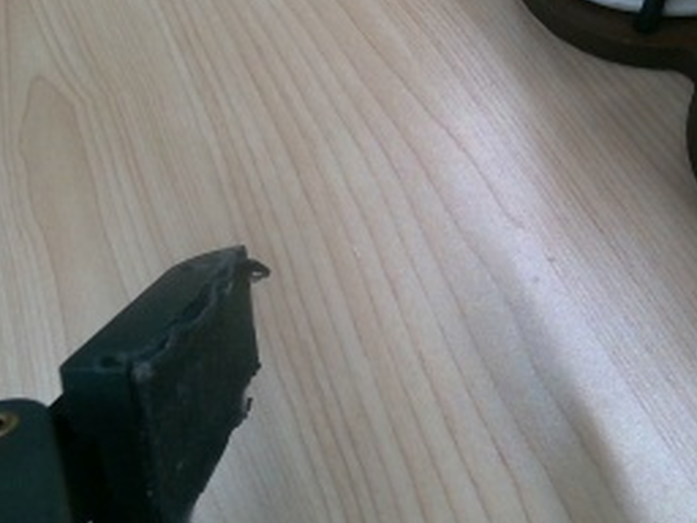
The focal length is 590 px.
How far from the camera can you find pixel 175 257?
197 mm

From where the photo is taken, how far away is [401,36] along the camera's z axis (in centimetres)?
21.3

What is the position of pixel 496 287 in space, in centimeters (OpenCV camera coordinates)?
(4.3, 0.7, 16.8)

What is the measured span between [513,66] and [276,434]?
141 millimetres

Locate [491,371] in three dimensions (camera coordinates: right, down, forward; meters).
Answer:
(0.039, 0.030, 0.159)

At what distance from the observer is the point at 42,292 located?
0.20 metres

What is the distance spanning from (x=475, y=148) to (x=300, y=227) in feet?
0.20

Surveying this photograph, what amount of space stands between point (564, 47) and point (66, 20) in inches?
7.78

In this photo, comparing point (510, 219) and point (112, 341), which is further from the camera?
point (510, 219)

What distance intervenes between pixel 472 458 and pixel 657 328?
0.06 metres

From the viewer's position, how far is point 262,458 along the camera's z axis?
0.17 m

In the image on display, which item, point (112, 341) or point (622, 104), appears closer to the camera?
point (112, 341)

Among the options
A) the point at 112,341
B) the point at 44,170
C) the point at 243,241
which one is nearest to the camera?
the point at 112,341

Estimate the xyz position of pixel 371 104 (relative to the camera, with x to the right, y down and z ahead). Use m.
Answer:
(0.009, -0.054, 0.203)

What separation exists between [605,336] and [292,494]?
0.308 ft

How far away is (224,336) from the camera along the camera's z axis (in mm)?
86

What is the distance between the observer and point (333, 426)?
6.45 inches

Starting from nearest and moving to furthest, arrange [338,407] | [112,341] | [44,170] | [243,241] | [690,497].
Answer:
[112,341], [690,497], [338,407], [243,241], [44,170]

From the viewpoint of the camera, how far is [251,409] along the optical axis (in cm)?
17.1

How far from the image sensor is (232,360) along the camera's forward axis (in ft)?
0.29

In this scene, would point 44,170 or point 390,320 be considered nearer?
point 390,320

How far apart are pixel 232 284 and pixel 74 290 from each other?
0.13 meters

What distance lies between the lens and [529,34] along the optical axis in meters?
0.20
